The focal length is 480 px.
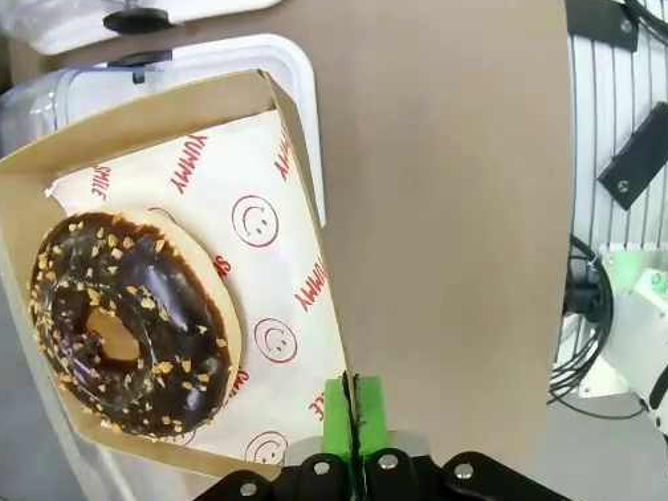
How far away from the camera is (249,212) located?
0.539 ft

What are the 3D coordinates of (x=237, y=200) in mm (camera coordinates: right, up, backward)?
(-33, 18, -165)

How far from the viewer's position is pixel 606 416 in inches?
51.71

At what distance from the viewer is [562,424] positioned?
140.6 centimetres

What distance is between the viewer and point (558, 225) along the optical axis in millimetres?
447

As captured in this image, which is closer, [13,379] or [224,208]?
[224,208]

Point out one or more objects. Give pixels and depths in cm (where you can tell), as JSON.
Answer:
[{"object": "box wall", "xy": [288, 143]}, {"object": "donut", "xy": [134, 326], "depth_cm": 15.3}]

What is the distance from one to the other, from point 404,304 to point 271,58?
273mm

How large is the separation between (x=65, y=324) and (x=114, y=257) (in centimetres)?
3.8

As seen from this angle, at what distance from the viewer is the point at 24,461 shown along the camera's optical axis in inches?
74.93

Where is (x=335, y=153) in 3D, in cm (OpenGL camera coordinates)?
(0.2, 9.1, -44.5)

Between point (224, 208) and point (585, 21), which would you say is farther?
point (585, 21)

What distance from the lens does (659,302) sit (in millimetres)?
530

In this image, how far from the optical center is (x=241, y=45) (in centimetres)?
39.5

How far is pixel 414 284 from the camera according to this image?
0.48 meters

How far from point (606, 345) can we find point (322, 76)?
0.53m

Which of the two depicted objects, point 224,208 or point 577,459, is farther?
point 577,459

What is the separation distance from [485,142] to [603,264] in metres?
0.30
